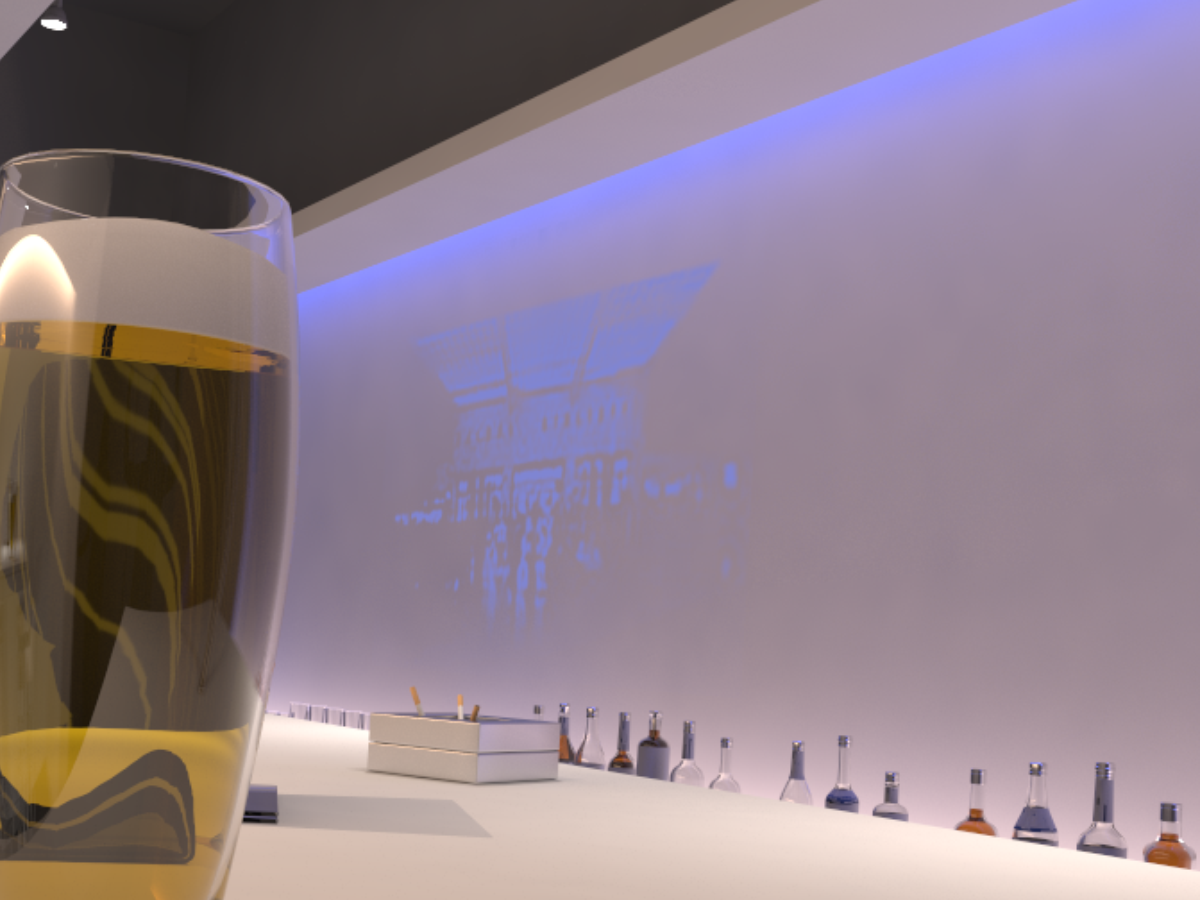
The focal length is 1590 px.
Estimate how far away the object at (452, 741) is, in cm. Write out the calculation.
Endpoints: (368, 739), (558, 747)
Physical size ≈ 16.7 cm
Apparent size = √((558 - 368)² + (747 - 739)²) = 190 px
Depth = focal length × physical size / apparent size = 1590 × 16.7 / 190 = 139.8 cm
